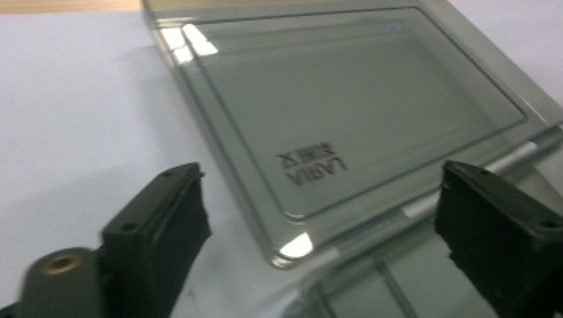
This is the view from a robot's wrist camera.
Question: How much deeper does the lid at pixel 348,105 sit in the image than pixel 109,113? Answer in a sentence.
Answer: In this image, the lid at pixel 348,105 is behind pixel 109,113 by roughly 1.7 inches.

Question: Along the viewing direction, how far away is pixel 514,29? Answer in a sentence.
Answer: The scene depth at pixel 514,29 is 12.5 inches.

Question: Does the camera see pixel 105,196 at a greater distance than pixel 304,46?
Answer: no

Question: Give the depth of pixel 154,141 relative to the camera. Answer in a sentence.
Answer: Pixel 154,141 has a depth from the camera of 5.7 inches.

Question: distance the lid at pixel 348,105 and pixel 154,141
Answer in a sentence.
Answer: Between the lid at pixel 348,105 and pixel 154,141, the distance is 4.1 inches.

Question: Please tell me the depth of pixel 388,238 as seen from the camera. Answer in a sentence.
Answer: Measured from the camera, pixel 388,238 is 5.9 inches away.

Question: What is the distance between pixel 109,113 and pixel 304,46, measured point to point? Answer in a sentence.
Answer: The estimated distance from pixel 304,46 to pixel 109,113 is 4.6 inches.

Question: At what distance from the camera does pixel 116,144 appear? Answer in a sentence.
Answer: From where the picture was taken, pixel 116,144 is about 5.5 inches away.

